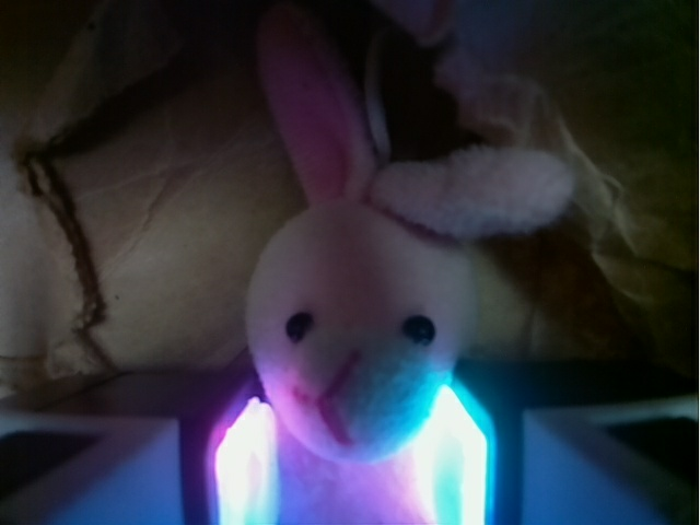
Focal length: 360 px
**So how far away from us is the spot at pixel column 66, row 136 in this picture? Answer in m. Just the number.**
0.055

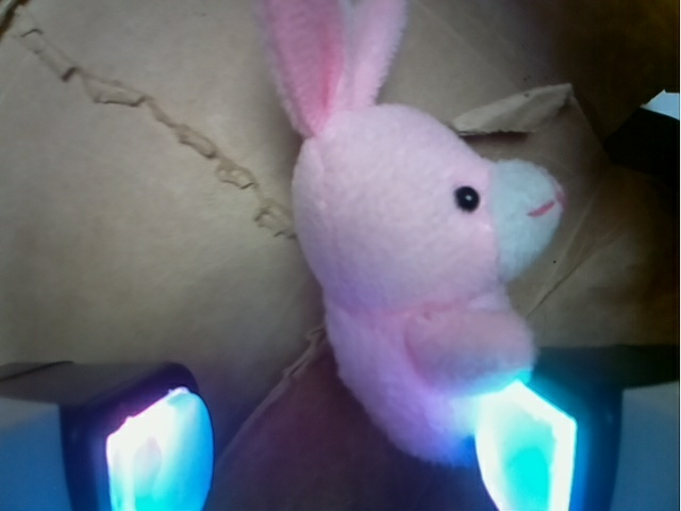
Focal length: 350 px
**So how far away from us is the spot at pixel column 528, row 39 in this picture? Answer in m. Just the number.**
0.090

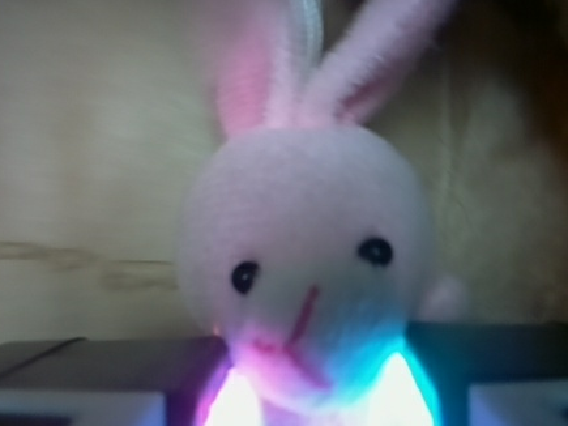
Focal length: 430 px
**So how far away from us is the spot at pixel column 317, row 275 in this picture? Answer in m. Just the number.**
0.085

